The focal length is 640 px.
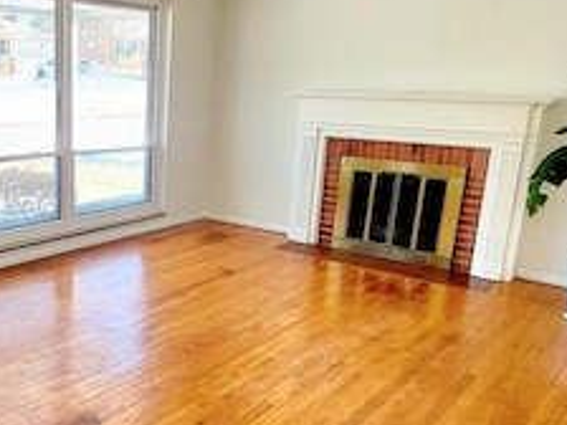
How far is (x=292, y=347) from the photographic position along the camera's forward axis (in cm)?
337

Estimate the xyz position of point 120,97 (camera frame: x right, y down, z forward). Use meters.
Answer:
(-1.39, -0.97, 5.19)

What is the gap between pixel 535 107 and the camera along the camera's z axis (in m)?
4.77

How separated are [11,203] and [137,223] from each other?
51.6 inches

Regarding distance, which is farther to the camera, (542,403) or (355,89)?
(355,89)

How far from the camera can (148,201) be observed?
18.6 feet

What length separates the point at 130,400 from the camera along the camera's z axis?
261 centimetres

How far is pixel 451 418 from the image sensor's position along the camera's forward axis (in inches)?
113

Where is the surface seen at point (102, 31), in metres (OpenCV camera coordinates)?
(-1.45, -1.45, 4.89)

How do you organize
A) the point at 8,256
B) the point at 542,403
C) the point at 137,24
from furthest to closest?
the point at 137,24 > the point at 8,256 > the point at 542,403

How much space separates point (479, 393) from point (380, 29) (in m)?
3.11

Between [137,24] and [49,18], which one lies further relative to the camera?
[137,24]

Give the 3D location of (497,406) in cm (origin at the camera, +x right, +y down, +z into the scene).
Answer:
(83, 81, 305)

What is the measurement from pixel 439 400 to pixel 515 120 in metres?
2.42

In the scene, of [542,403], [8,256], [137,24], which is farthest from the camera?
[137,24]

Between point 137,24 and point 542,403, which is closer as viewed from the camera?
point 542,403

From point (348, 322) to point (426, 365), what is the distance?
1.85ft

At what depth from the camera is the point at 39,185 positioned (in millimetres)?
4556

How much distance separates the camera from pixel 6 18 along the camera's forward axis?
4.04 meters

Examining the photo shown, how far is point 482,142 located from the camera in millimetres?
4933

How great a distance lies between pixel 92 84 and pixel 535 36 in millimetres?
3093

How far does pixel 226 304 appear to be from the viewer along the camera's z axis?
3.89 metres

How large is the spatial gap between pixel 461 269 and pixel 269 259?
1336 mm
